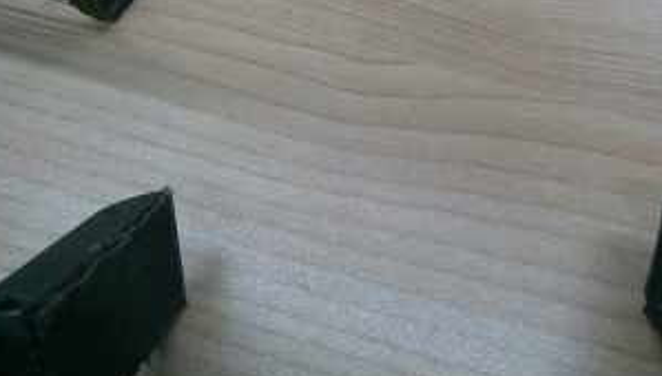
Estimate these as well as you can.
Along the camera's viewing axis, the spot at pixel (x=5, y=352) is 2.2 inches out.
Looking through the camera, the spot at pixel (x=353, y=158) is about 4.3 inches away.
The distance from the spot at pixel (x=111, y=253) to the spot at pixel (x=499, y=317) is 2.7 inches.
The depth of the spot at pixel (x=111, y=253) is 2.7 inches.
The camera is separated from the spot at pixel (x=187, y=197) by 4.3 inches.
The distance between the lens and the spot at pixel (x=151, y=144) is 4.6 inches.
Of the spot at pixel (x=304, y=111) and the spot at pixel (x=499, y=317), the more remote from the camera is the spot at pixel (x=304, y=111).
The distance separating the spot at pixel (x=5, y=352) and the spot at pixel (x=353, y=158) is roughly 2.8 inches.
